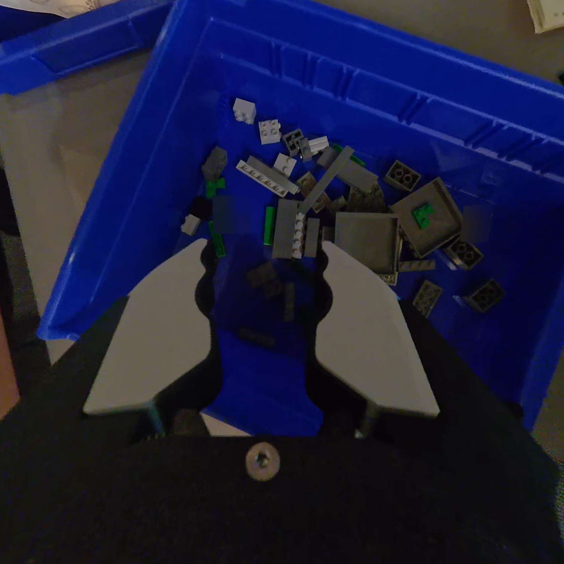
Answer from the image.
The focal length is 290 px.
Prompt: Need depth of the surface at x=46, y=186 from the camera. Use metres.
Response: It's roughly 0.242m from the lens.

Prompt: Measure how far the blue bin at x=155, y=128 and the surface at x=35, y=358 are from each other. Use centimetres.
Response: I get 22.9cm.

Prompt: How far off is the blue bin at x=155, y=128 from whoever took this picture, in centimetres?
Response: Roughly 16.0cm from the viewpoint.

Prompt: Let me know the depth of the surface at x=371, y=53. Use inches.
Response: 6.1in or so.

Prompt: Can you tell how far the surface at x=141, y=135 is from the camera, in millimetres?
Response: Close to 153mm.

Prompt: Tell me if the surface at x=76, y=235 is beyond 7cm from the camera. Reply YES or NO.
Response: YES

